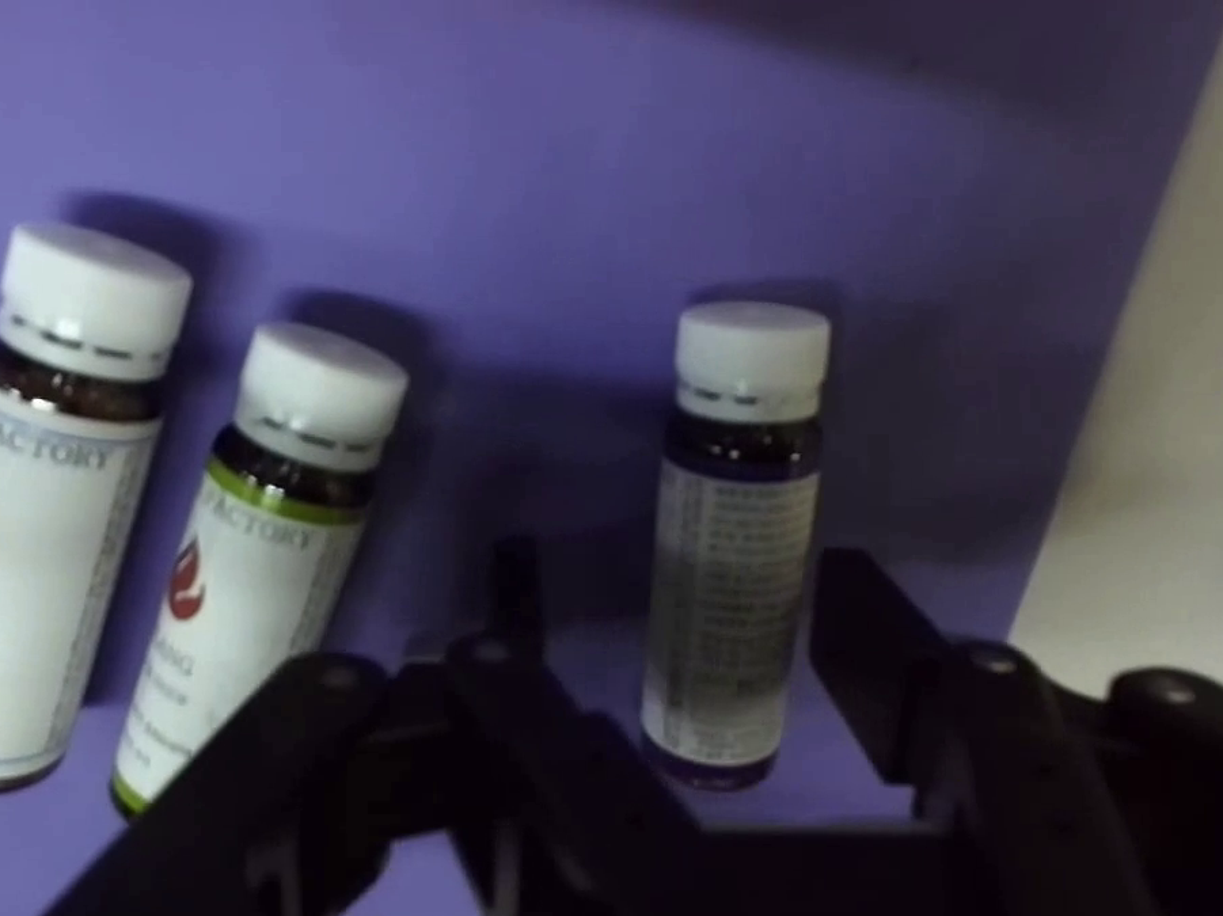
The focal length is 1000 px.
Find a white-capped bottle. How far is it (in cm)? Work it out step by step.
Pixel: (277, 517)
Opposite edges: (176, 556), (333, 608)
Apparent size = √((333 − 176)² + (608 − 556)²) = 165 px
Actual size ≈ 2.4 cm
Distance = focal length × actual size ÷ apparent size = 1000 × 2.4 ÷ 165 = 14.5 cm
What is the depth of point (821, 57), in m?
0.150
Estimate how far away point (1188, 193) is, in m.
0.171
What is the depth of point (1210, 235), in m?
0.175
